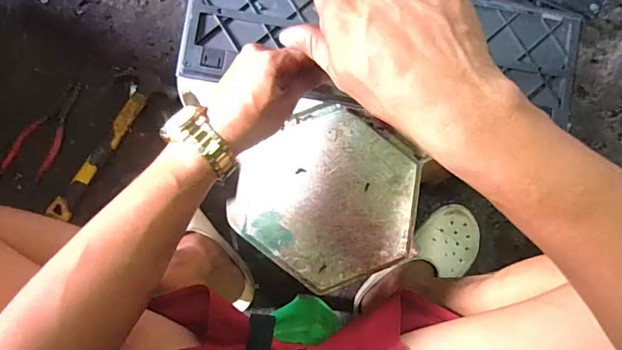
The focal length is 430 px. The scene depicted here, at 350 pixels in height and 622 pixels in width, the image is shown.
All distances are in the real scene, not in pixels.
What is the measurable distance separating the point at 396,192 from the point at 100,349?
0.330 m

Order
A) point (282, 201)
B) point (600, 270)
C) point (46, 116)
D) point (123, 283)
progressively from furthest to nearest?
point (46, 116) > point (282, 201) > point (123, 283) > point (600, 270)

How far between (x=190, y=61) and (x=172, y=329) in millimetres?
291

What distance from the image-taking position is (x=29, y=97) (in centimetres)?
70.0

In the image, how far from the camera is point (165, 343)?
44.0cm

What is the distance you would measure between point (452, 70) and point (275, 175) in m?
0.291

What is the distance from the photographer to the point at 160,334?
44.5 cm

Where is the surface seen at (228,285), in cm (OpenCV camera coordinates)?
(-12.1, 16.2, 62.6)

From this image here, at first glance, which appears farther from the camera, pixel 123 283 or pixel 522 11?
pixel 522 11

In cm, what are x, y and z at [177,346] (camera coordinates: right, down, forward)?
(-14.0, 17.9, 44.5)

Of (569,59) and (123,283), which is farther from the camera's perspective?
(569,59)

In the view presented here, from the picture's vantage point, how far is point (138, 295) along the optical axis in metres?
0.328

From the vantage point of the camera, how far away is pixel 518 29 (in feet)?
1.622

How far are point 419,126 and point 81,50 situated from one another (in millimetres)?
670

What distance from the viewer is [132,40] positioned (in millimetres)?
719

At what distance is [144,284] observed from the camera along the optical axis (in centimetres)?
33.0

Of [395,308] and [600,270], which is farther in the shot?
[395,308]

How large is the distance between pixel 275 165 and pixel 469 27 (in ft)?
0.963

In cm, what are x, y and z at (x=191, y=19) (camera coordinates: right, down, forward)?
(-13.0, -17.0, 46.4)

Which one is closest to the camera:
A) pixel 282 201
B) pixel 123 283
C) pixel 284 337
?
pixel 123 283

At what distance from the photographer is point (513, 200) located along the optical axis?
9.02 inches

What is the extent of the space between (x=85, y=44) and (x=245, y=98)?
1.628ft

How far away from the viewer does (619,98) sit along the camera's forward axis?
79.6 cm
